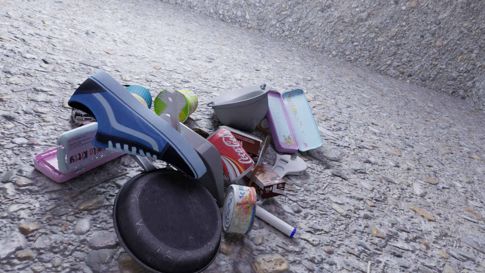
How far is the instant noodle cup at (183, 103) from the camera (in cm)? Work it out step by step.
Opposite edges: (153, 105), (198, 105)
True size across the line of sight ≈ 12.0 cm
Apparent size = 198 − 153 = 45 px
Focal length ≈ 350 px
Distance = focal length × true size ÷ apparent size = 350 × 12.0 ÷ 45 = 93.3 cm
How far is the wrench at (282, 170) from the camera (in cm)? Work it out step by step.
Opposite edges: (257, 202), (306, 166)
True size across the line of sight ≈ 14.5 cm
Apparent size = √((306 − 257)² + (202 − 166)²) = 61 px
Distance = focal length × true size ÷ apparent size = 350 × 14.5 ÷ 61 = 83.2 cm
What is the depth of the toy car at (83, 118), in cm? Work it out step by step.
Opposite edges: (72, 109), (95, 121)
True size across the line of sight ≈ 6.0 cm
Apparent size = √((95 − 72)² + (121 − 109)²) = 26 px
Distance = focal length × true size ÷ apparent size = 350 × 6.0 ÷ 26 = 80.8 cm
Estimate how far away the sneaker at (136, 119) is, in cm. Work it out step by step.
Opposite edges: (83, 81), (200, 178)
True size across the line of sight ≈ 24.2 cm
Apparent size = √((200 − 83)² + (178 − 81)²) = 152 px
Distance = focal length × true size ÷ apparent size = 350 × 24.2 ÷ 152 = 55.7 cm
